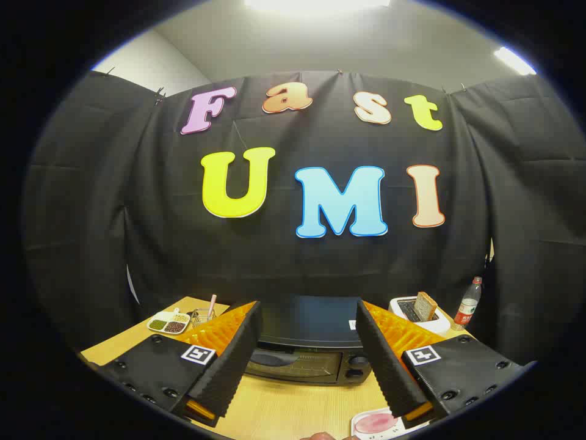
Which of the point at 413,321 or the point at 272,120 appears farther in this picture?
the point at 272,120

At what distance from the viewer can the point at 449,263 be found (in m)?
0.670

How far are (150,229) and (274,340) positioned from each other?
758 mm

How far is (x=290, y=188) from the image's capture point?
0.745 m

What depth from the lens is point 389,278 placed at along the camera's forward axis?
708 millimetres

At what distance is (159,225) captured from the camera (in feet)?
2.383

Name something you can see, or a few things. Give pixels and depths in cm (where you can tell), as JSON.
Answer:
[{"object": "bottle", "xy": [468, 304], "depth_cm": 36.7}, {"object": "wooden worktop", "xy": [297, 409]}]

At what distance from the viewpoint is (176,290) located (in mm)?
733

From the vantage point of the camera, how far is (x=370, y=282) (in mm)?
712

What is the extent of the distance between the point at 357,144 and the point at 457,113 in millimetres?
699

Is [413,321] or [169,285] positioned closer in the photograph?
[413,321]

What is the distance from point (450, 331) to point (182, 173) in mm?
1280

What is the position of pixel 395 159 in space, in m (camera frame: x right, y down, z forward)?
(0.430, -0.301, 0.724)

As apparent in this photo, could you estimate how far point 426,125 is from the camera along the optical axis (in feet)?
2.285

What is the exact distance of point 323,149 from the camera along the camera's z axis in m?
0.744

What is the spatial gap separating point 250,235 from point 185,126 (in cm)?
70.2

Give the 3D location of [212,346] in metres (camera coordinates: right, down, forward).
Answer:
(-0.044, 0.073, 0.073)

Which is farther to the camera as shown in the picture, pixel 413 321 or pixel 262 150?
pixel 262 150
